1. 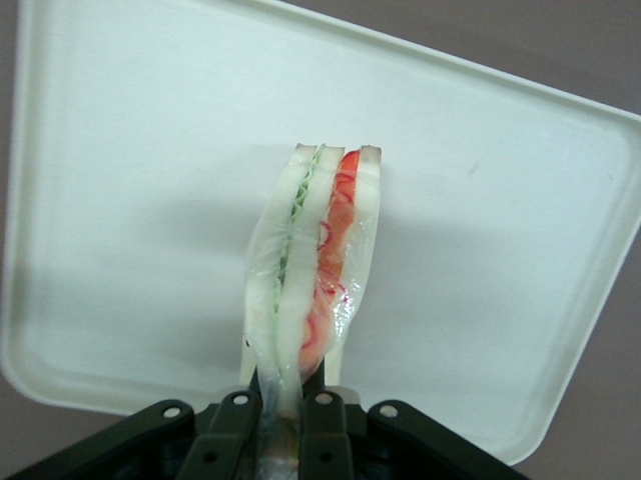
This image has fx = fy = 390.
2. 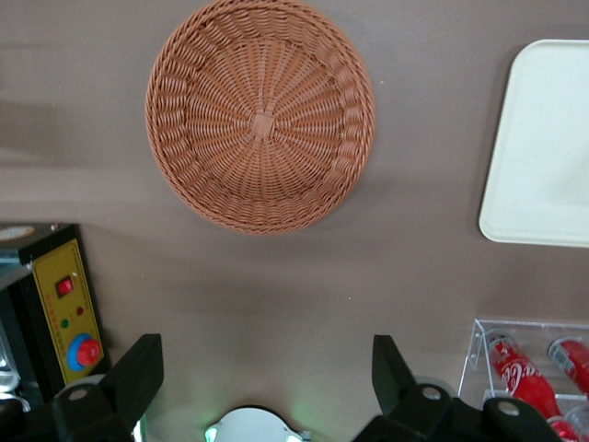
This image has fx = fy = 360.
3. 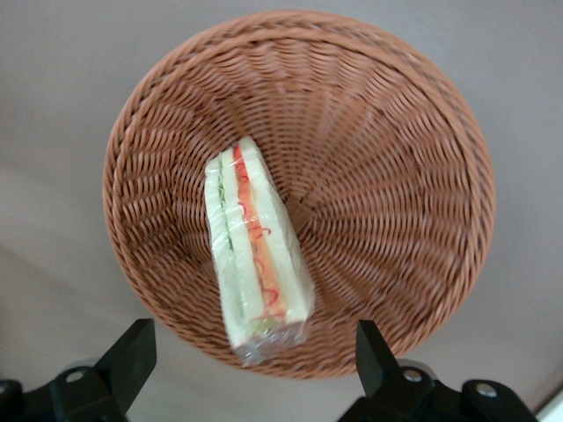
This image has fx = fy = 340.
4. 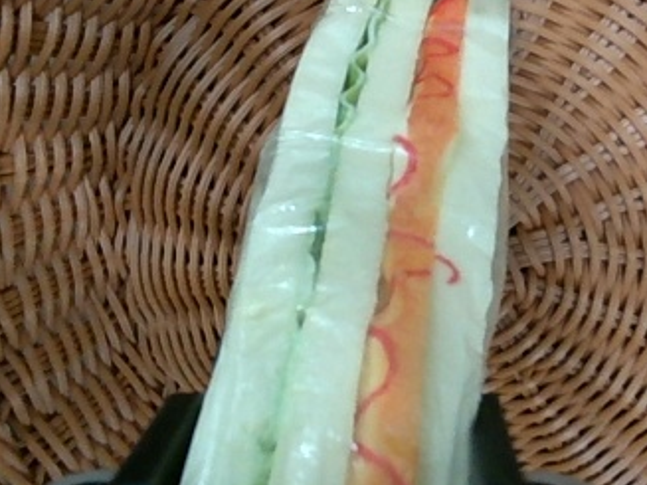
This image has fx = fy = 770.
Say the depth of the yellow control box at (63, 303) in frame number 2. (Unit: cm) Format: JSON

{"result_cm": 54.2}

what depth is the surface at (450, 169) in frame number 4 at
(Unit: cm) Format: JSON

{"result_cm": 16.0}

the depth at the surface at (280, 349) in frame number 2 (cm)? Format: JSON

{"result_cm": 62.7}

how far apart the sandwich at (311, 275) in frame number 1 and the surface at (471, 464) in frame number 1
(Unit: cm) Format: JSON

{"result_cm": 7.5}

